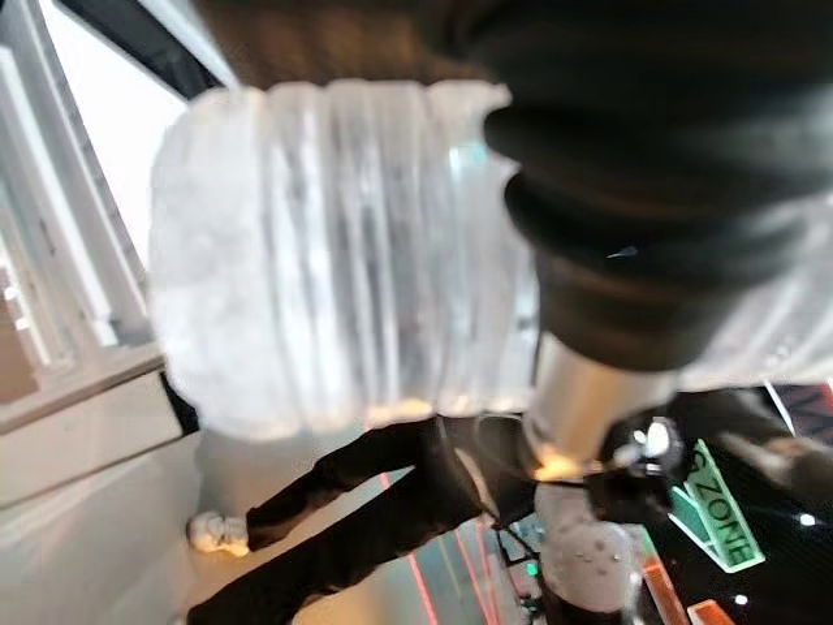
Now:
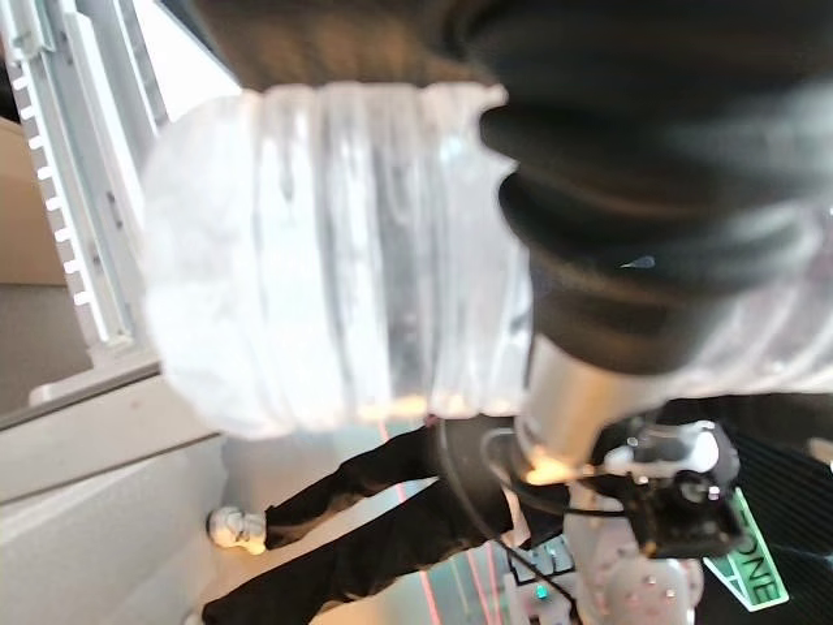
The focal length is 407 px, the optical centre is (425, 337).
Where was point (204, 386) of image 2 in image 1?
moved
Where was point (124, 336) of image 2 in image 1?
[66, 359]
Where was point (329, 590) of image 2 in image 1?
[311, 584]
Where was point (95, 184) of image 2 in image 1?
[27, 212]
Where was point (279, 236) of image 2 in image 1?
moved
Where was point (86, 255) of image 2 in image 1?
[22, 282]
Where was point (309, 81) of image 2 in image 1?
moved
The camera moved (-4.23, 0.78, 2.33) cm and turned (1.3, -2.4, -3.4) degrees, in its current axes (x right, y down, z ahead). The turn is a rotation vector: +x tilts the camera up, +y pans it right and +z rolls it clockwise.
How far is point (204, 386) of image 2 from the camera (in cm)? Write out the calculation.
Same point in image 1: it moved, so can't triangulate
Depth ≈ 9.7 cm
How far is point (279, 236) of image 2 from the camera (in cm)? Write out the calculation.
Same point in image 1: it moved, so can't triangulate
Depth ≈ 8.6 cm
